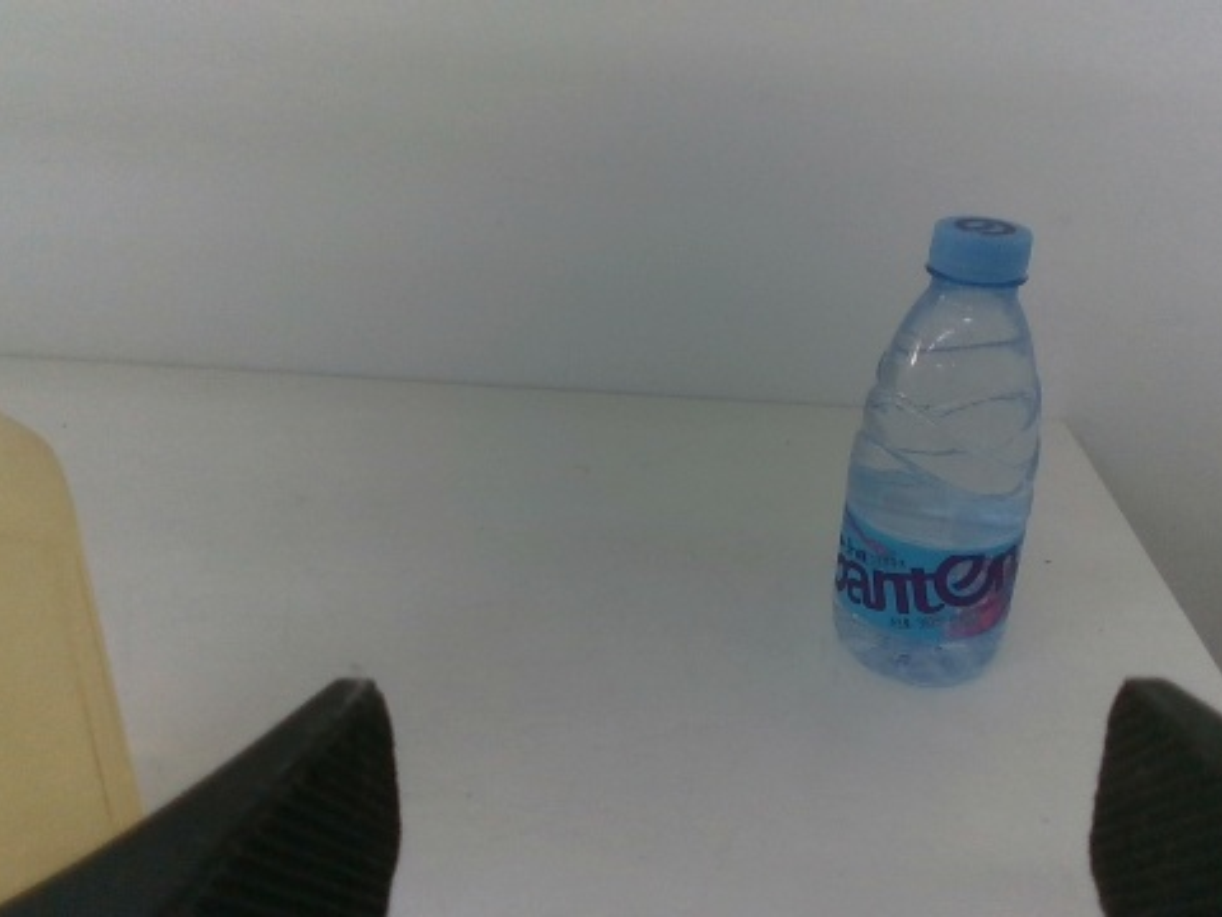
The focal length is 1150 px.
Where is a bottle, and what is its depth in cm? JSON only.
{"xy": [945, 449], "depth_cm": 37.0}
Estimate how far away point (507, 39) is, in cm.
55.9
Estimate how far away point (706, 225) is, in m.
0.598
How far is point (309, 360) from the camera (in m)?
0.647
